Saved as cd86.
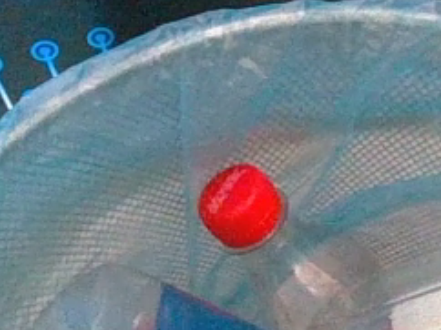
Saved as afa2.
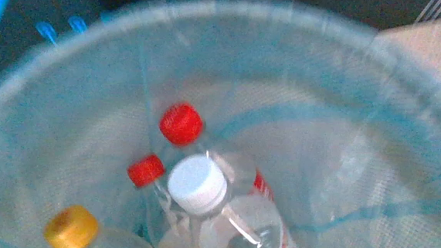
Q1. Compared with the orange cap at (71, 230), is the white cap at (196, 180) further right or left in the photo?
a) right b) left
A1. a

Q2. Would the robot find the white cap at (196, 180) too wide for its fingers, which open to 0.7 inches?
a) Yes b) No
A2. a

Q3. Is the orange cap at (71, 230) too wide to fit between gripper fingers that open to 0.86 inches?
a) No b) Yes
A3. b

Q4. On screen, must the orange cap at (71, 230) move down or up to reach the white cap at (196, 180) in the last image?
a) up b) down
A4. a

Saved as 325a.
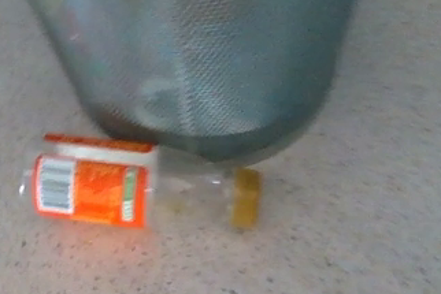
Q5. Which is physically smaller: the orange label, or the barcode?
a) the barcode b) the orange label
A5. a

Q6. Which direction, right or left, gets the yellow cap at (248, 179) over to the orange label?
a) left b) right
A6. a

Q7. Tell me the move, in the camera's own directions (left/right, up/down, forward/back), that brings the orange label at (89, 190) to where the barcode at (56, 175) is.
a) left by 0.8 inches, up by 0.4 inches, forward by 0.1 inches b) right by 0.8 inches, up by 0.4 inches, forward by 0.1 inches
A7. a

